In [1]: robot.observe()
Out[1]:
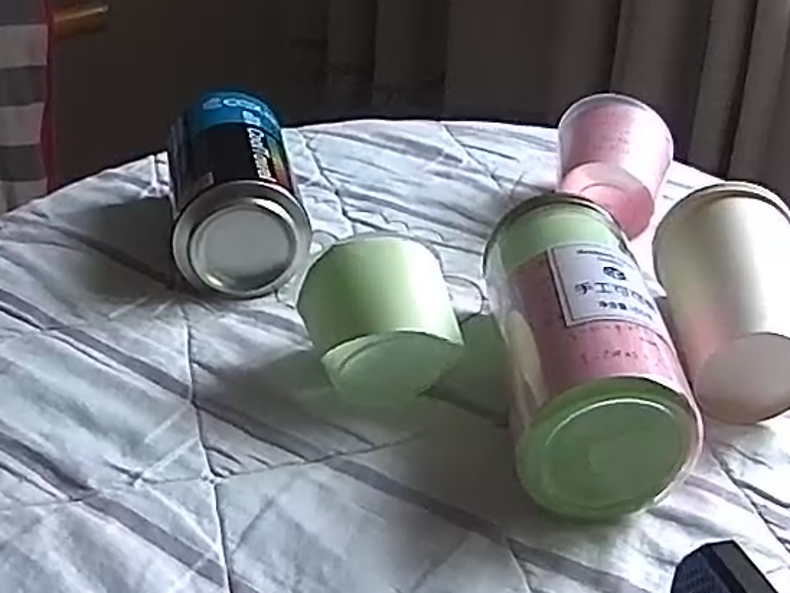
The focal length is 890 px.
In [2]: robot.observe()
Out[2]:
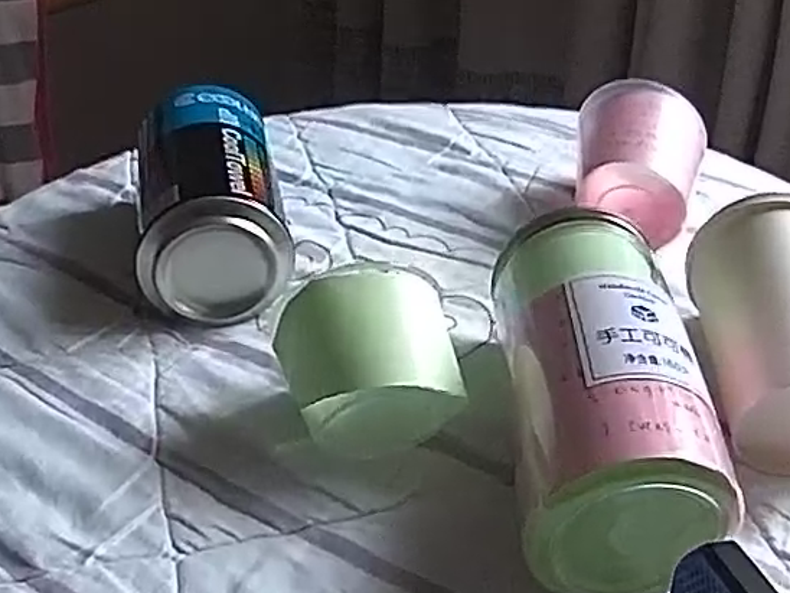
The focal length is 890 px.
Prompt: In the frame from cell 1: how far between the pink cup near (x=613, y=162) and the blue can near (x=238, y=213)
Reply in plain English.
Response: Measured point to point, the pink cup near (x=613, y=162) and the blue can near (x=238, y=213) are 19.4 centimeters apart.

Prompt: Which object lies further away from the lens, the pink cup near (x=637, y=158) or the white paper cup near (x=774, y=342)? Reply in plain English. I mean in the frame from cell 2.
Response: Comparing how far the pink cup near (x=637, y=158) and the white paper cup near (x=774, y=342) are from the camera, the farther is the pink cup.

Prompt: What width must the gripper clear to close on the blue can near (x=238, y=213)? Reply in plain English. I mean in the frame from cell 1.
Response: From the image, the width of the blue can near (x=238, y=213) is estimated at 5.9 centimeters.

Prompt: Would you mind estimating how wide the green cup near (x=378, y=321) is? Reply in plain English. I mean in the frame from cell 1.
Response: A gripper closing on the green cup near (x=378, y=321) needs an opening of about 5.7 centimeters.

